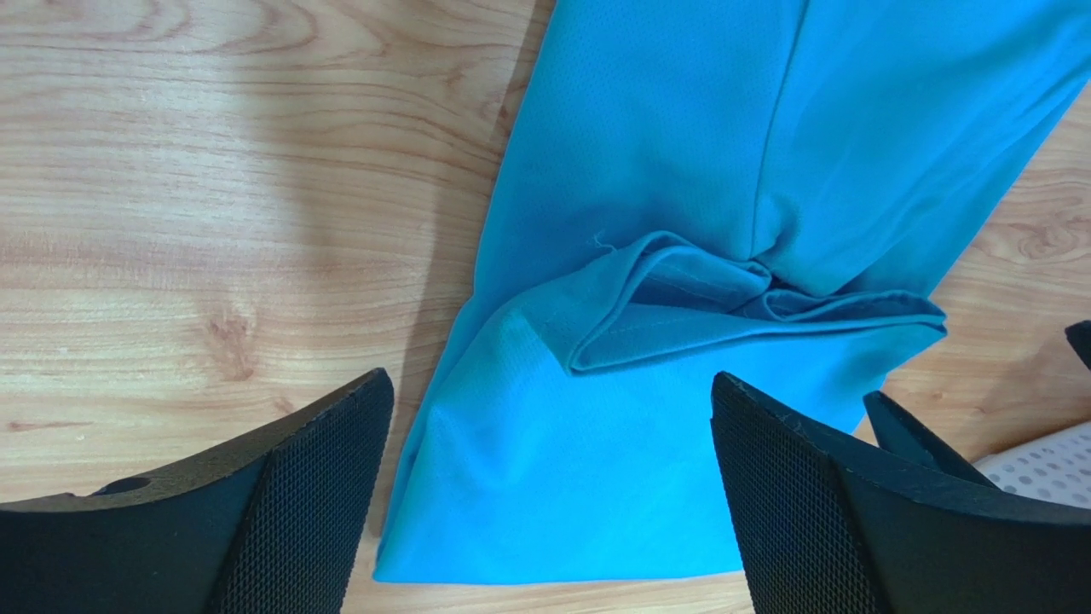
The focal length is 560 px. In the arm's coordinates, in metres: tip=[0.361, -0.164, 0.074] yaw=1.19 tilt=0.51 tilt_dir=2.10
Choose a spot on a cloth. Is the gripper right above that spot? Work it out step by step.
Cloth: pixel (770, 150)
Spot straight below the gripper: (515, 322)
Offset right in the image ≈ 0.092 m
Offset up in the image ≈ 0.048 m
Image right, in the arm's axes = (cos(yaw), sin(yaw)) = (cos(1.19), sin(1.19)) = (0.372, 0.928)
Image up, in the arm's axes = (-sin(yaw), cos(yaw)) = (-0.928, 0.372)
Move = offset right × image right + offset up × image up = 0.092 × (0.372, 0.928) + 0.048 × (-0.928, 0.372) = (-0.010, 0.103) m
New position = tip + move = (0.361, -0.164) + (-0.010, 0.103) = (0.351, -0.061) m
Distance to move = √((-0.010)² + 0.103²) = 0.103 m
Lined up (within 0.02 m)? 0.103 ≥ 0.02, so no
